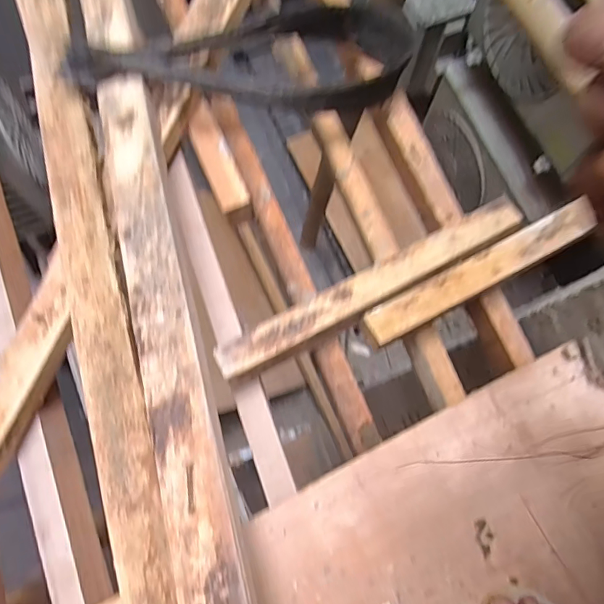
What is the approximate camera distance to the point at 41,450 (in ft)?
1.704

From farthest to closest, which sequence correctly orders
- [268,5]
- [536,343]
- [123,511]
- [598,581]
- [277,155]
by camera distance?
[277,155] → [268,5] → [536,343] → [598,581] → [123,511]

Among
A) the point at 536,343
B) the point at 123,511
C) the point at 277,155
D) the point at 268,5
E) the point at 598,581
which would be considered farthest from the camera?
the point at 277,155

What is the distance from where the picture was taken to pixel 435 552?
0.479m

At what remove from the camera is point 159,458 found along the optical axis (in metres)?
0.416

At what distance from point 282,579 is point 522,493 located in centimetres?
25.8

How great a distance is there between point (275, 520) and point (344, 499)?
7.4cm

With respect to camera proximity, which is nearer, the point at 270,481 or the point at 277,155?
the point at 270,481

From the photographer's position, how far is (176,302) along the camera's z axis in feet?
1.523

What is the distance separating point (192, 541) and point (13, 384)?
26.4 centimetres

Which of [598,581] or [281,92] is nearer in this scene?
[598,581]

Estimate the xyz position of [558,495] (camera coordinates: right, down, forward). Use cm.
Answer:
(25.9, 19.5, 47.7)

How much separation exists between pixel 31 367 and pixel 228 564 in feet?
0.970

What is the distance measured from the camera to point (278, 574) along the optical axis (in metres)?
0.476

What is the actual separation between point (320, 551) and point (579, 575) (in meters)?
0.258

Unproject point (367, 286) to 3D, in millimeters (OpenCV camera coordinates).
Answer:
(70, -16, 508)

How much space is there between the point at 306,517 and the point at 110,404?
228mm

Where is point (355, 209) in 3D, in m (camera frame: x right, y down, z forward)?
(0.071, -0.123, 0.626)

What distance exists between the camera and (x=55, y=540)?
497 mm

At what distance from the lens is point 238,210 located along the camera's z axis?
607 millimetres

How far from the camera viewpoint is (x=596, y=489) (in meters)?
0.477

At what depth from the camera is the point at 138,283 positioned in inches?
18.73

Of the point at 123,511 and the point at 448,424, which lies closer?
the point at 123,511
